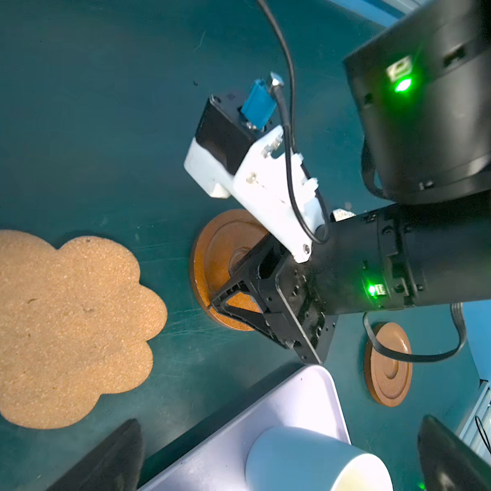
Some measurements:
### sideways + vertical offset from gripper axis to the light blue cup at column 300, row 459
Right by 17 millimeters, down by 125 millimeters

### What advance is still needed to bring the fingertips level with the light blue cup at column 300, row 459?
About 65 millimeters

